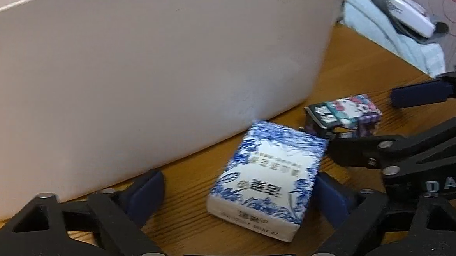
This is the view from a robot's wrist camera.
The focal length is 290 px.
the blue-and-white tissue pack at (262, 191) width estimate ... 4.5 centimeters
